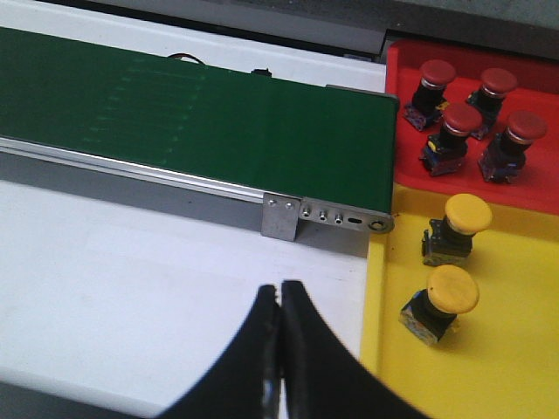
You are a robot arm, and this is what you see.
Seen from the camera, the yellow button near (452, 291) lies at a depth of 318 mm.
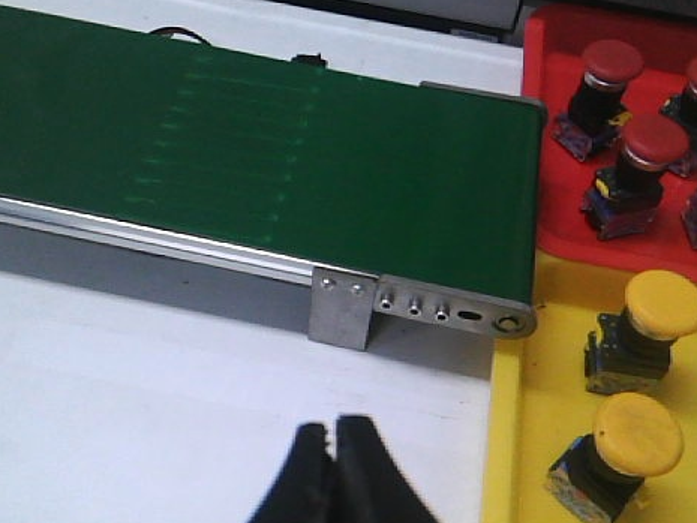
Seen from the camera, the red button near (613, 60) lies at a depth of 467 mm.
